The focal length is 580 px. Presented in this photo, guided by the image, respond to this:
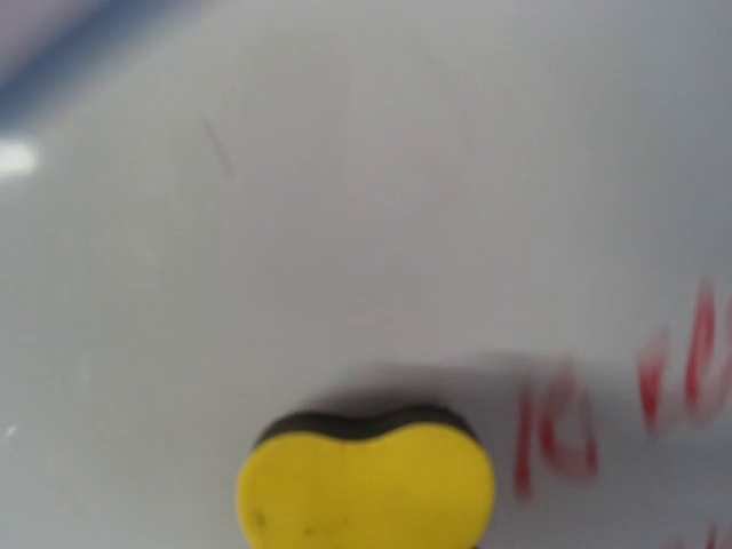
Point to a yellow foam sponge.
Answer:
[366,488]

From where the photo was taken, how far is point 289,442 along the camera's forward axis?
0.081 meters
